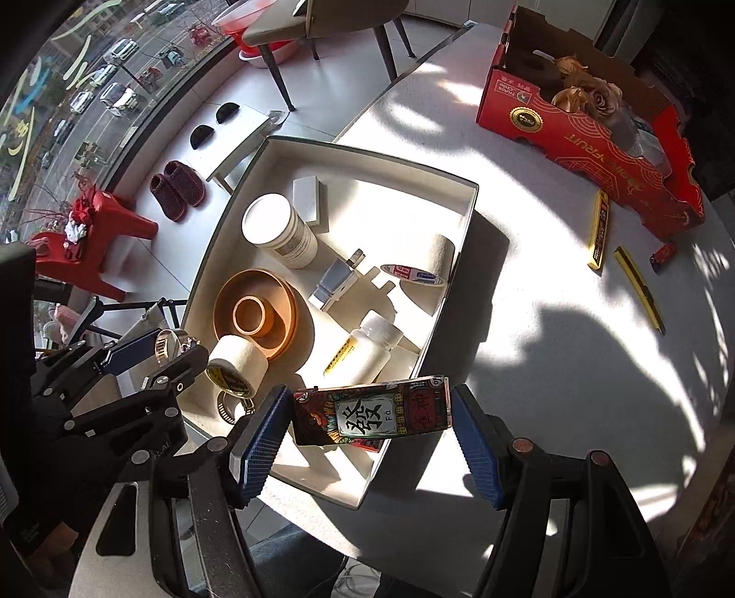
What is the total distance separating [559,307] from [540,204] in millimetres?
105

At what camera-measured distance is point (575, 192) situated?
0.749 feet

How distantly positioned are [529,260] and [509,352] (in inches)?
3.41

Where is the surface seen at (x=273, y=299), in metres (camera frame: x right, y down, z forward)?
(-0.085, -0.013, 0.239)

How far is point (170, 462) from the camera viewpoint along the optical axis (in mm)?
63

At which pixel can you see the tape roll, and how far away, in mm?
(237, 364), 192 mm

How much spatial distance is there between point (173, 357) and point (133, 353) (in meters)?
0.03

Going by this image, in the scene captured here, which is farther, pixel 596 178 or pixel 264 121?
pixel 264 121

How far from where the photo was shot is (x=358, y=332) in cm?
20.7

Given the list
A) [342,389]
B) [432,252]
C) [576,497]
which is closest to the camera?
[576,497]

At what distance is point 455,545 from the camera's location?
0.691ft

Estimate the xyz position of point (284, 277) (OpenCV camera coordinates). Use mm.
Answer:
(-77, -33, 244)

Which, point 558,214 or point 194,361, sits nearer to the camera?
point 194,361

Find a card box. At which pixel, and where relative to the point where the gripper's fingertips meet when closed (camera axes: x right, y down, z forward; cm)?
(371,415), offset (-0.1, 0.4, -2.0)

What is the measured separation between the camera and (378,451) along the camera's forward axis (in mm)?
220

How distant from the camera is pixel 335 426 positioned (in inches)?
4.28

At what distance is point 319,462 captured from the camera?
230 mm

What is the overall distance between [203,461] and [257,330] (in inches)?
6.70

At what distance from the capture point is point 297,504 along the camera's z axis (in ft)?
0.75
